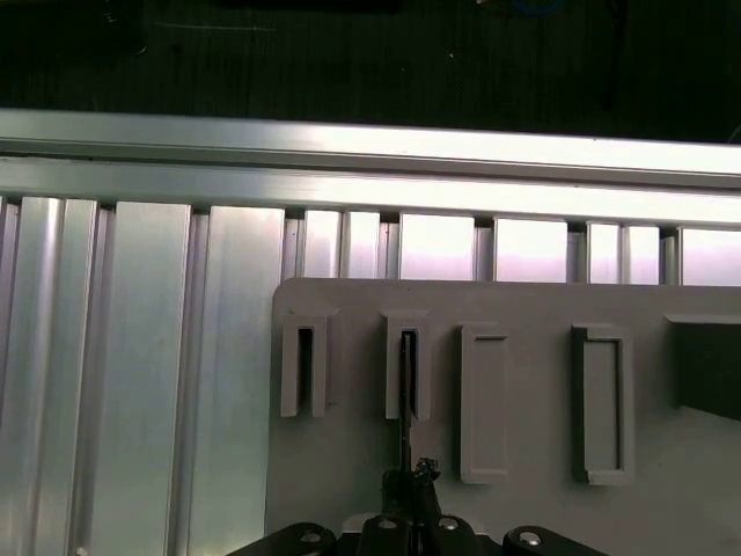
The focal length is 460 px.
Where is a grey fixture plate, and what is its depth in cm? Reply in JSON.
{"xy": [551, 411], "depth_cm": 18.1}
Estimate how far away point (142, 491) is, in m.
0.183
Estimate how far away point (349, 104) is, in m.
0.968
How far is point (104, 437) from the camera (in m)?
0.183
